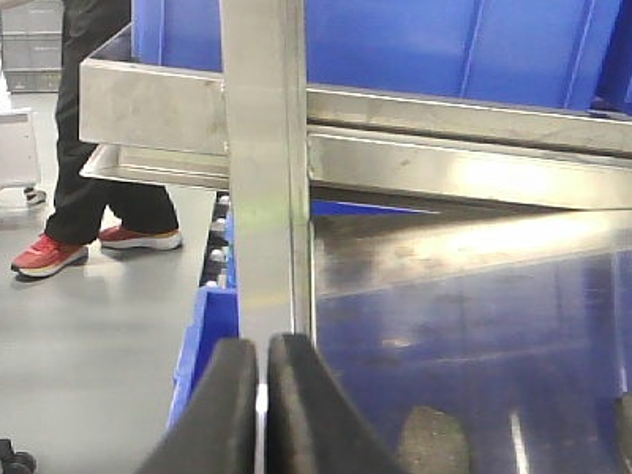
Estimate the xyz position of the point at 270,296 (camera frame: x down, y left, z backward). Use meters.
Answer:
(0.050, 0.038, -0.665)

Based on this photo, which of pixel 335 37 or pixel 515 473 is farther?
pixel 335 37

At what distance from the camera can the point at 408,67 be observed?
0.739 meters

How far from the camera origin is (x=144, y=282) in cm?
220.4

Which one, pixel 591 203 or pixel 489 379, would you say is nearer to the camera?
pixel 489 379

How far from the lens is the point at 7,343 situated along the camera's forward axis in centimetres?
190.5

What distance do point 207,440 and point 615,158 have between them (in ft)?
2.124

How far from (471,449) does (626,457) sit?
68 millimetres

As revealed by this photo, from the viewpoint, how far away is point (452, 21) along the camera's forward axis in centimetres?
71.9

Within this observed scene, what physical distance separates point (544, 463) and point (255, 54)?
354 mm

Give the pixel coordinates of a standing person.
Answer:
(78, 38)

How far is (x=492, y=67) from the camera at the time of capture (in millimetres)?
742

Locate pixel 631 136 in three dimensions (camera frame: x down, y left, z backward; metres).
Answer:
(-0.086, -0.265, -0.679)

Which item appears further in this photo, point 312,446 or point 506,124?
point 506,124

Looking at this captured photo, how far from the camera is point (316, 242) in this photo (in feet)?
1.966

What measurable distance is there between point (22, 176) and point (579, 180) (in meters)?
2.433

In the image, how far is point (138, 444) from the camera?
1.567 m

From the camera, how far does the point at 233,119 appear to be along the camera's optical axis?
1.975ft
